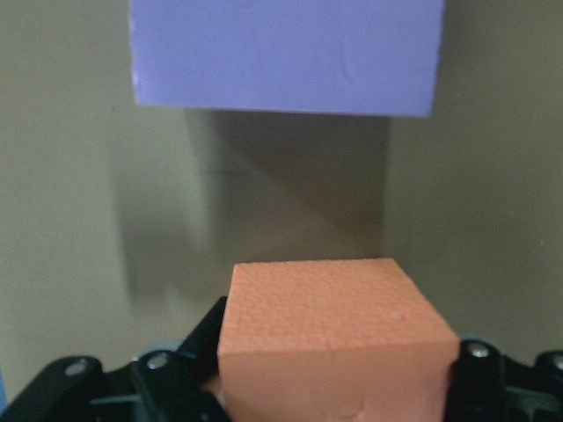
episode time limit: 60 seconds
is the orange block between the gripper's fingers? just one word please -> yes
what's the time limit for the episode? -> 60 seconds
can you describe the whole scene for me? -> a black gripper is holding an orange block at the bottom of the view. a purple block sits across from it near the top edge, partly cut off. both are over a plain greyish surface with soft shadows between them.
Tell me which of the purple block seen at (287, 53) and the spot at pixel (486, 198) is more distant from the lens. Return JSON. -> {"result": "spot at pixel (486, 198)"}
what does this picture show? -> a close-up of a black gripper with an orange block between its fingers and a purple block nearby on a greyish surface.
